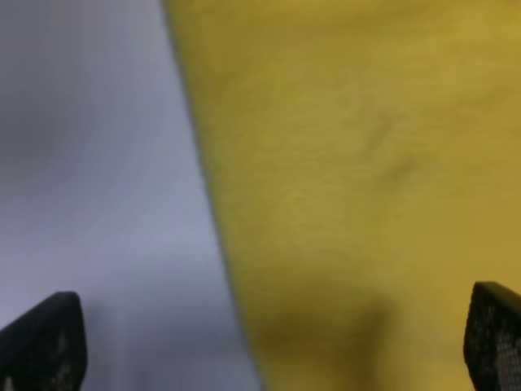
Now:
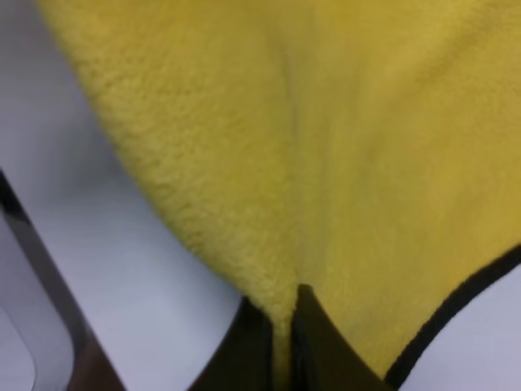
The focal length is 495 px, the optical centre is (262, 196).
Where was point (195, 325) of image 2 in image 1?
out of view
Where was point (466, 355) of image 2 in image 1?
out of view
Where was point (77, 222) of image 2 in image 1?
out of view
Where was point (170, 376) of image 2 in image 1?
out of view
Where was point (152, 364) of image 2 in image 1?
out of view
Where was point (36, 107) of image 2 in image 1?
out of view
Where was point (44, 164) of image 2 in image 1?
out of view
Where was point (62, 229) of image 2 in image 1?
out of view
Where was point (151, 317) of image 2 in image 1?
out of view
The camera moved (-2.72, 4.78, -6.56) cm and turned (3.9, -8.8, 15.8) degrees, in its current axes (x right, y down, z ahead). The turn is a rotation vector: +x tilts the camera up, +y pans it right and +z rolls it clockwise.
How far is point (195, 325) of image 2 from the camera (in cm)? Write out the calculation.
Match in image 1: out of view, so can't triangulate
Depth by eye ≈ 24.4 cm
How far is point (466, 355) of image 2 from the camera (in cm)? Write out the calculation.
Match in image 1: out of view, so can't triangulate
Depth by eye ≈ 26.1 cm
